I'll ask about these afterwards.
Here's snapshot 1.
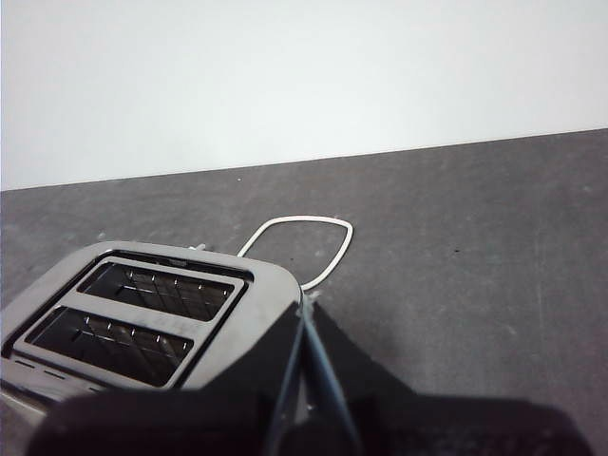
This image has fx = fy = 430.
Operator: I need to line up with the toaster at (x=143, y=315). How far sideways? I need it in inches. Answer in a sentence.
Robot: The side offset from the fingertips to the toaster at (x=143, y=315) works out to 5 inches to the left.
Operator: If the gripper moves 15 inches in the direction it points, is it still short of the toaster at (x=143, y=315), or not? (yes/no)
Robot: No
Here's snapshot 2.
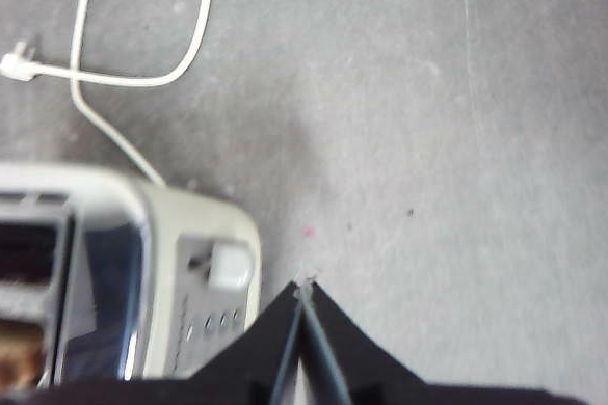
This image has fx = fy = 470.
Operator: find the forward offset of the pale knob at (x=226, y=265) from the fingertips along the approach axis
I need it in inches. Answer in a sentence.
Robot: In the gripper's forward direction, the gap from the tips to the pale knob at (x=226, y=265) measures 6 inches.
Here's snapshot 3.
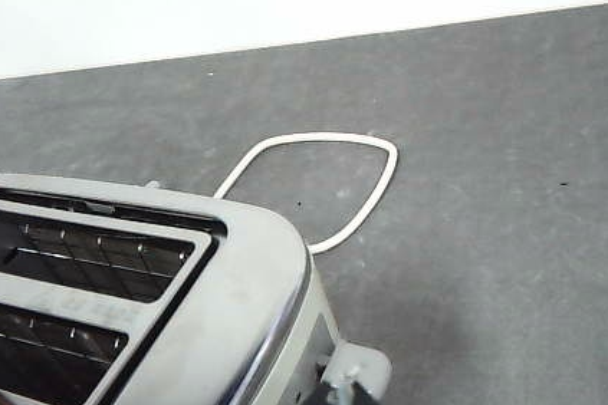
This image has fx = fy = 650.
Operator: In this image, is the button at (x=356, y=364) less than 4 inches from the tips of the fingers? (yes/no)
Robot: No
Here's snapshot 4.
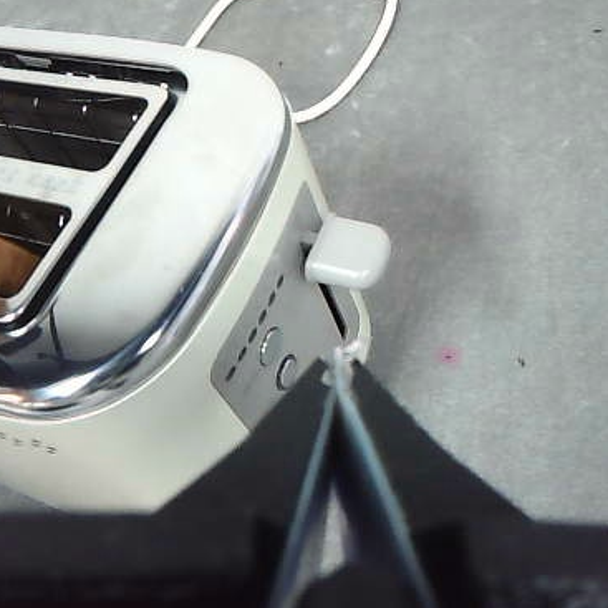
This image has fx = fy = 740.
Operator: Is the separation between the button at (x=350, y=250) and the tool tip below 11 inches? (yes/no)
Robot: Yes
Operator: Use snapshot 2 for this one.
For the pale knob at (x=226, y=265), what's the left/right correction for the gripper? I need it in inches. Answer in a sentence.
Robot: Lining my fingers up with the pale knob at (x=226, y=265) takes a sideways move of 2 inches to the left.
